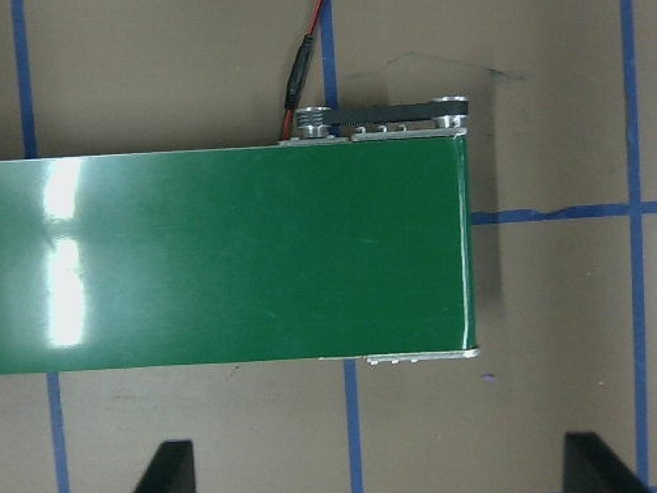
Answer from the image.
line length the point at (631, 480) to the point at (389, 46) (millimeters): 404
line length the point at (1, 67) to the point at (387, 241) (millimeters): 333
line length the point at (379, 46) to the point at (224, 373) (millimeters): 292
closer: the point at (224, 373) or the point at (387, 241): point at (387, 241)
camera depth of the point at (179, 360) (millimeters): 437
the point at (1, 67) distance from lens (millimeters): 473
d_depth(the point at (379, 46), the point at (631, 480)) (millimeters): 348
